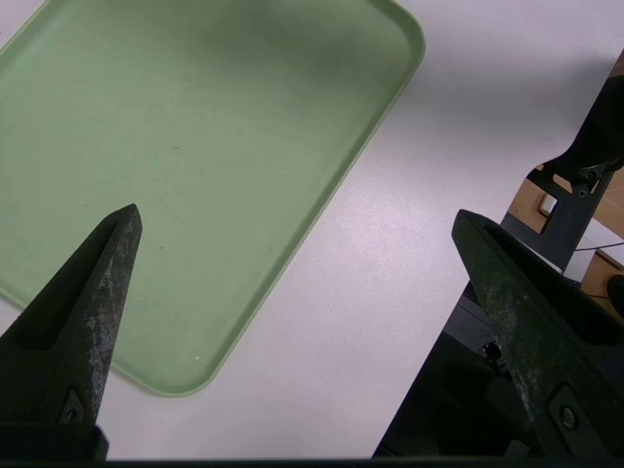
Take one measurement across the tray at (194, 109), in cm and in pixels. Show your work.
Real size ≈ 27.4 cm
Opposite edges: (18, 31), (312, 223)
Size in the image = sqrt((312 - 18)^2 + (223 - 31)^2) = 351 px
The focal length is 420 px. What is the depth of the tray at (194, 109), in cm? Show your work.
Distance from the camera = focal length * real size / size in the image = 420 * 27.4 / 351 = 32.8 cm
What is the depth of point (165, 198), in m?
0.33
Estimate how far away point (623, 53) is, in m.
0.42
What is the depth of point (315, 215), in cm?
34.2
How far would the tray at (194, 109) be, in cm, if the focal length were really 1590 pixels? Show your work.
Distance from the camera = focal length * real size / size in the image = 1590 * 27.4 / 351 = 124.1 cm
